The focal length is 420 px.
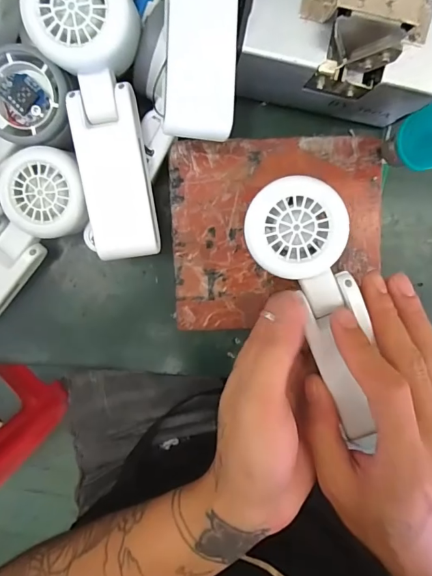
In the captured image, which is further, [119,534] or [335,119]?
[335,119]

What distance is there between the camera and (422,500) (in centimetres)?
21.9

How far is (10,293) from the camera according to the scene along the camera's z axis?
0.970ft

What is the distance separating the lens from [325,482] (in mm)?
253

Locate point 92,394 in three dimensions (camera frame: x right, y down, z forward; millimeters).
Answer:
(-140, 121, 471)

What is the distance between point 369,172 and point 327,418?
0.546ft

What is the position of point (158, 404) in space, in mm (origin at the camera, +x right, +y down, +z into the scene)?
(-67, 135, 483)

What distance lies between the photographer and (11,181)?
0.258 metres

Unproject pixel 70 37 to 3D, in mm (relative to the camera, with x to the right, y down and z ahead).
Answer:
(-79, -135, 223)

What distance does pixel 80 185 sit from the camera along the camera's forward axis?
256 mm

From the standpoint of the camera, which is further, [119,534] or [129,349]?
[129,349]

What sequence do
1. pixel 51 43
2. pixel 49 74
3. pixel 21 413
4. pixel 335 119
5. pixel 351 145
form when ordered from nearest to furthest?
1. pixel 51 43
2. pixel 49 74
3. pixel 351 145
4. pixel 335 119
5. pixel 21 413

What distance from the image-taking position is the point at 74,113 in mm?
245

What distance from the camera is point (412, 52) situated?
243 millimetres

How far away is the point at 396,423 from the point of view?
219mm

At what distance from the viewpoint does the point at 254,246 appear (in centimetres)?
23.9

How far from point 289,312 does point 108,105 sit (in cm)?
16.1

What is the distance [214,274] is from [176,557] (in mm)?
179

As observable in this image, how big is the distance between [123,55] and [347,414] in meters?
0.256

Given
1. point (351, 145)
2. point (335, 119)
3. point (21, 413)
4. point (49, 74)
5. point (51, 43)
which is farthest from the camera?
point (21, 413)

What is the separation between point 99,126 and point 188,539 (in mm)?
252

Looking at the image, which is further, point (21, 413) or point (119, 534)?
point (21, 413)

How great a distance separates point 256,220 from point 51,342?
205mm
